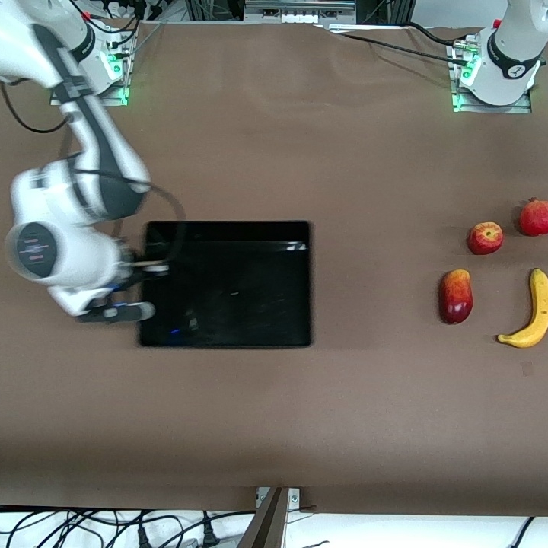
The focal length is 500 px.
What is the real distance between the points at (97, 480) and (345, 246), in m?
0.705
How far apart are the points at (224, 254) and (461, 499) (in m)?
0.678
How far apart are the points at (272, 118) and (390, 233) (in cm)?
41.1
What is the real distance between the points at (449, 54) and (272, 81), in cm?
47.0
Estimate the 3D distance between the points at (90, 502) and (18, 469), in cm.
16.1
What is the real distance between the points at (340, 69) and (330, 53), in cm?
5.5
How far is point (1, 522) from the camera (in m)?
0.956
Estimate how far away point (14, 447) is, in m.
0.993
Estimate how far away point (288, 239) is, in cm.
104.2
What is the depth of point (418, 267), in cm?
111.8
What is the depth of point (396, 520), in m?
0.954
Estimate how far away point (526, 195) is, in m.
1.169
